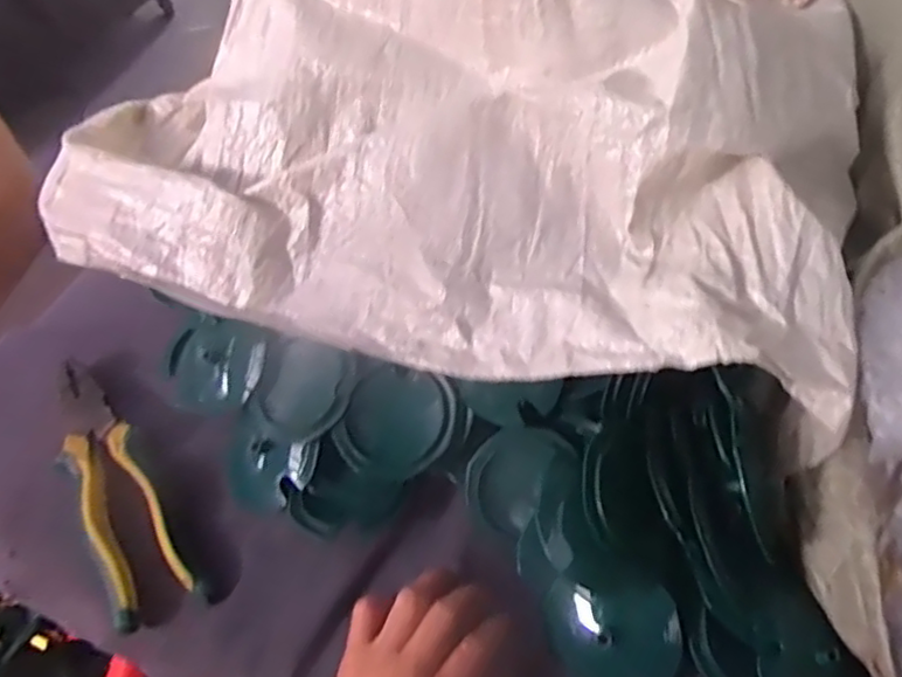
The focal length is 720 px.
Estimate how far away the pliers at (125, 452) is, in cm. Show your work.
Edge pixels: (66, 361), (206, 604)
Actual size parallel to the image plane: about 17.6 cm
Size in the image = sqrt((206 - 66)^2 + (604 - 361)^2) = 280 px
Depth = focal length * actual size / size in the image = 720 * 17.6 / 280 = 45.3 cm
